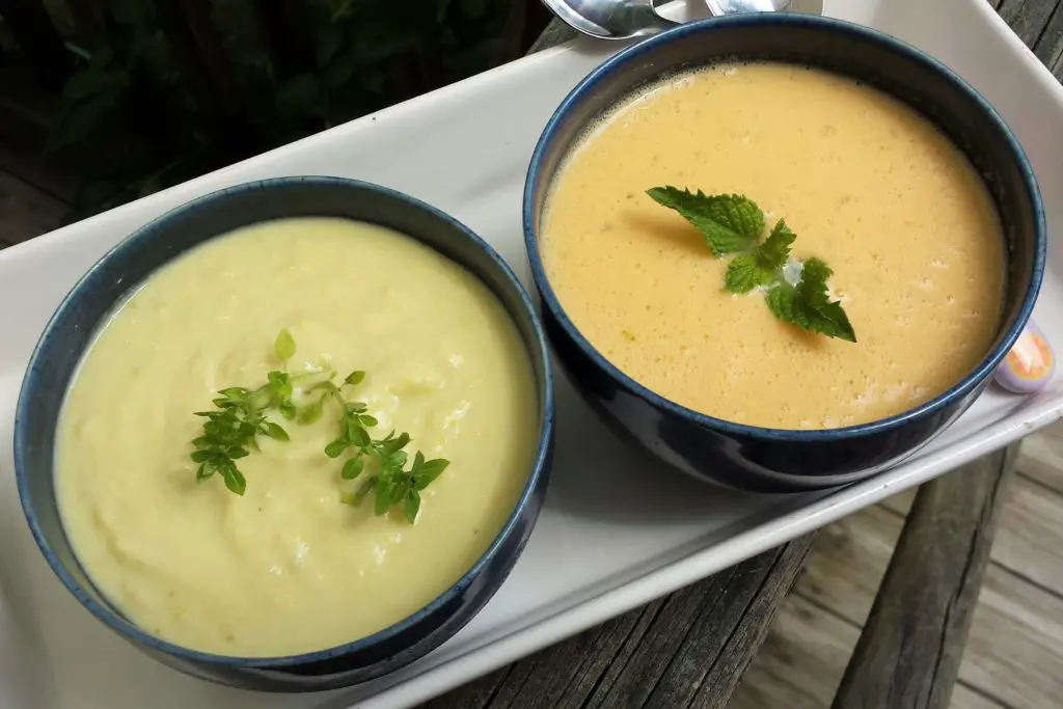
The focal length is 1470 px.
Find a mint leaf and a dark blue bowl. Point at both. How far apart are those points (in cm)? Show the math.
Mint leaf: at (715, 217), depth ≈ 35.8 cm
Dark blue bowl: at (172, 246), depth ≈ 36.4 cm
Gap in the image plane ≈ 13.4 cm
Depth gap = 36.4 - 35.8 = 0.6 cm
Straight-line distance = √(gap in the image plane² + depth gap²) = √(13.4² + 0.6²) = 13.4 cm
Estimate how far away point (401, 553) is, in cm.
32.7
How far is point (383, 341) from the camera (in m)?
0.350
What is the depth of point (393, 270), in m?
0.365
